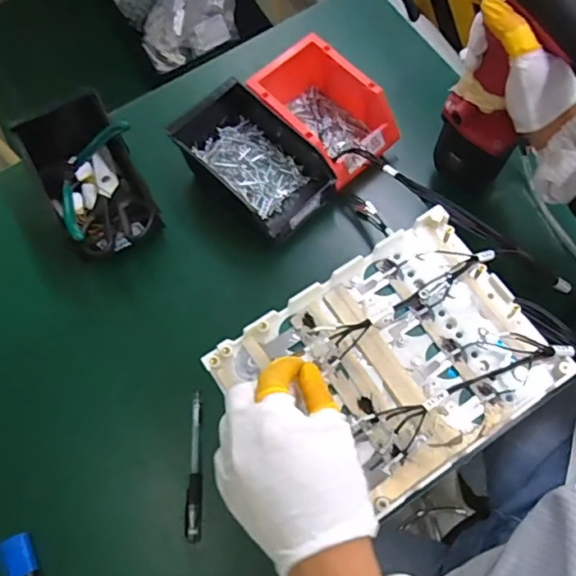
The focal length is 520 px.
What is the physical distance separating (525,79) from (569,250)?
0.853ft

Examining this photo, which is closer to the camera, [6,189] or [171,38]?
[6,189]

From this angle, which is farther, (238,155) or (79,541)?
(238,155)

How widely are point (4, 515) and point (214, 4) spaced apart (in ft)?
4.837

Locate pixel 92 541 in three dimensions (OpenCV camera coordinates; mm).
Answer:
(-195, 257, 532)

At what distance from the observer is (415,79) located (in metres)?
0.729

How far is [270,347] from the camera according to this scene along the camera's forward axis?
423 millimetres

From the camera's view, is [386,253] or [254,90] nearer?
[386,253]

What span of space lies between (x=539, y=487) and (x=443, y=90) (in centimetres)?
51.9

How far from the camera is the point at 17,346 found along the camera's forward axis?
1.979 feet

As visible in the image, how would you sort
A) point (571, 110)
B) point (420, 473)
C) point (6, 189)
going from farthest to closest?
1. point (6, 189)
2. point (571, 110)
3. point (420, 473)

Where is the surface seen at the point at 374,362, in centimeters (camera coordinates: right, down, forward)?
(7.0, 6.0, 40.5)

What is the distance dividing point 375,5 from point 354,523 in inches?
28.29

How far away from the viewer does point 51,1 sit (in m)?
1.699

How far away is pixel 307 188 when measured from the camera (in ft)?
2.108

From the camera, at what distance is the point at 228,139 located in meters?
0.657

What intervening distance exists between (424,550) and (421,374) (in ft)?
0.997

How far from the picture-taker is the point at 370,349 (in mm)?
407

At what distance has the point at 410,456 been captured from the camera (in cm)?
37.3

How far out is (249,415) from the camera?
1.069 feet

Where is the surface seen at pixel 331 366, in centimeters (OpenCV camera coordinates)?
(3.6, 6.3, 40.6)

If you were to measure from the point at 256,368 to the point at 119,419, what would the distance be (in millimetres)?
243

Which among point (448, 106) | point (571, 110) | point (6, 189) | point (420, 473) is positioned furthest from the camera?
point (6, 189)
